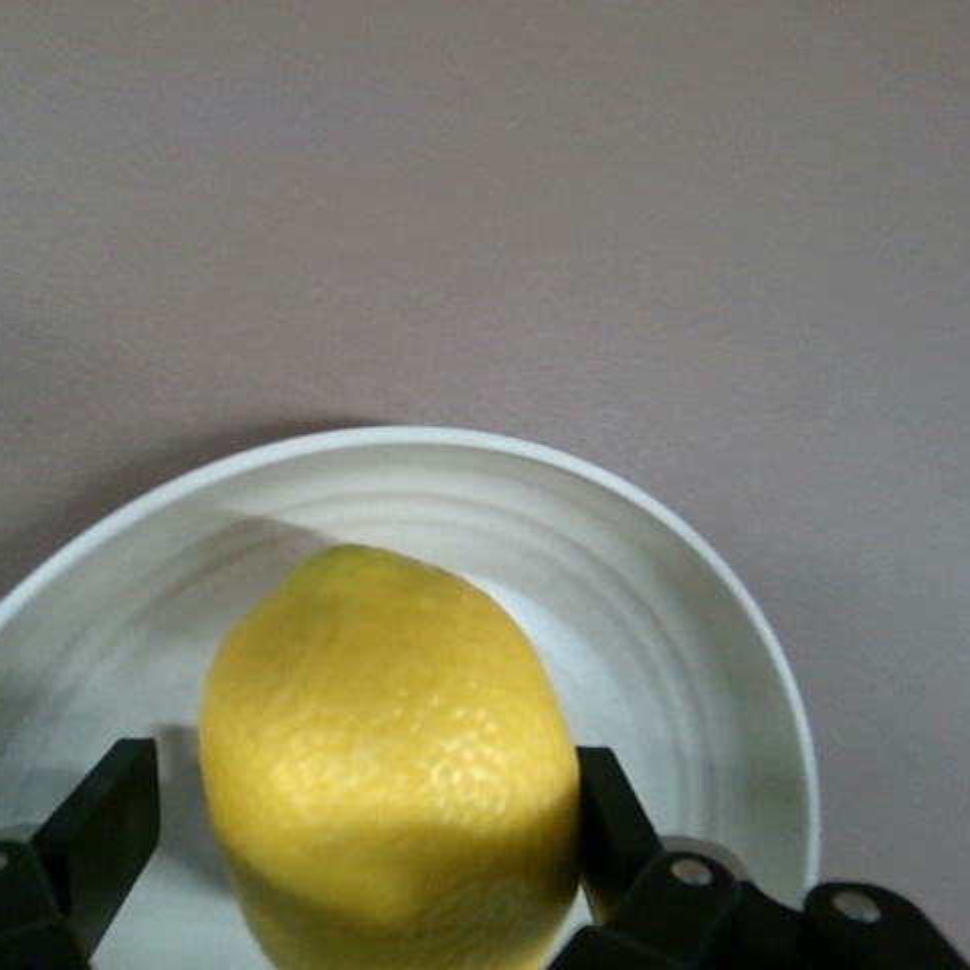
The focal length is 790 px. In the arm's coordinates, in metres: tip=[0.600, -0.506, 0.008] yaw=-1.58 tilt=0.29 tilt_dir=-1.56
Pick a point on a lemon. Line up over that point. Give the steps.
Lemon: pixel (391, 760)
Where the gripper would land: (365, 789)
Error right in the image ≈ -0.006 m (measured in the arm's xy plane; from this camera angle, the point appears right of the landing spot)
Error up in the image ≈ 0.028 m
Image right, in the arm's axes = (cos(yaw), sin(yaw)) = (cos(-1.58), sin(-1.58)) = (-0.009, -1.000)
Image up, in the arm's axes = (-sin(yaw), cos(yaw)) = (1.000, -0.009)
Move = error right × image right + error up × image up = -0.006 × (-0.009, -1.000) + 0.028 × (1.000, -0.009) = (0.028, 0.006) m
New position = tip + move = (0.600, -0.506) + (0.028, 0.006) = (0.628, -0.500) m
Length of the move = √(0.028² + 0.006²) = 0.029 m
Lined up before the move (within 0.02 m)? 0.029 ≥ 0.02, so no
